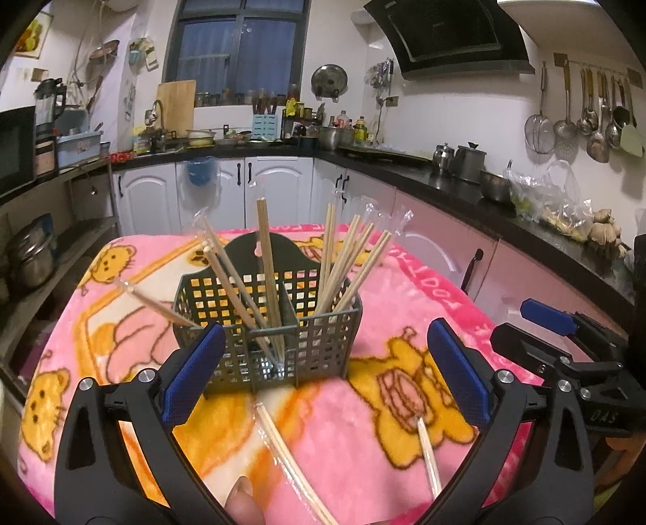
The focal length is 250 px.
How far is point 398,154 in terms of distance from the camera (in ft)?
3.493

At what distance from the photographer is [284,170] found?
1392 millimetres

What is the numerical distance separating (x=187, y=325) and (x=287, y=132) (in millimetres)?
1837

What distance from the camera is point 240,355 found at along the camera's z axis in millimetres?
218

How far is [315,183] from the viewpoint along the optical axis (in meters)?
1.450

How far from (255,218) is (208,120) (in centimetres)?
90.9

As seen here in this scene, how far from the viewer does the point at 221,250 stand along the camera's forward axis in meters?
0.233

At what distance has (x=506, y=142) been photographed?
0.771 meters

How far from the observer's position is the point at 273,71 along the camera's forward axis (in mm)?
1583

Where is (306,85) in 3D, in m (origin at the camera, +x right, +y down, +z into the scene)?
(-0.133, -1.360, 1.637)

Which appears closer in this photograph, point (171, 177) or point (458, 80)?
point (458, 80)

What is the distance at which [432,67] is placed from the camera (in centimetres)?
94.9

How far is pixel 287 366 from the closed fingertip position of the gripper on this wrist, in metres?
0.147

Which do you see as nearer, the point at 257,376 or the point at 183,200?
the point at 257,376

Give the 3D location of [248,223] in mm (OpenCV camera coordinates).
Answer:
(-462, -206, 1482)

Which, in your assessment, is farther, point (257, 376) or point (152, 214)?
point (152, 214)

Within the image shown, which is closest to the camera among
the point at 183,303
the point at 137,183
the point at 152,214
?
the point at 183,303

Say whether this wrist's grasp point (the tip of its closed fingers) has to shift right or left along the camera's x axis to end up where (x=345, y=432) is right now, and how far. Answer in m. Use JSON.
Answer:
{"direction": "right", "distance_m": 0.024}

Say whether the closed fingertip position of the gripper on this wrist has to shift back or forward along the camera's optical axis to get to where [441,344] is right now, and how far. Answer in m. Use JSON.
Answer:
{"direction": "back", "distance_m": 0.035}

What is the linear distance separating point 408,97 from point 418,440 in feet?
5.667

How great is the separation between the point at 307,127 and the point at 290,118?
145 mm

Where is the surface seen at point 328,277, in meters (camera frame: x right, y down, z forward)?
(0.006, 0.023, 0.279)

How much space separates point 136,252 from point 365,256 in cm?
56.3

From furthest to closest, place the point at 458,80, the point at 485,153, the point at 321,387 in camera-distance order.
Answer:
the point at 458,80
the point at 485,153
the point at 321,387

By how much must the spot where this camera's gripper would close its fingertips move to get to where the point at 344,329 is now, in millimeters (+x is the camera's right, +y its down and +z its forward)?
(22, 39, 115)

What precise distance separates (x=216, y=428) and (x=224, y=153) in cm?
135.8

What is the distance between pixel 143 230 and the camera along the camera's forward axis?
4.075 feet
